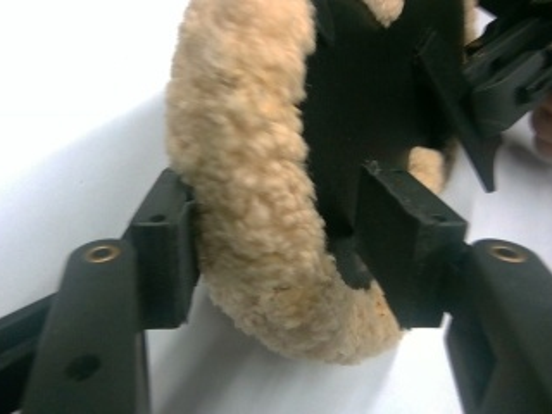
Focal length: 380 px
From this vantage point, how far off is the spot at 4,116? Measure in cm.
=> 13.7 centimetres
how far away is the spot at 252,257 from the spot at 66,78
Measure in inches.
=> 5.2 inches
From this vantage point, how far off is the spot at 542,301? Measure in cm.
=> 6.3 centimetres
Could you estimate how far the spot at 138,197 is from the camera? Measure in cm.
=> 13.8 centimetres
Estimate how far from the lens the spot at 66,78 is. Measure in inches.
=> 6.2 inches
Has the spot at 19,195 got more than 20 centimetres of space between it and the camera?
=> Nope
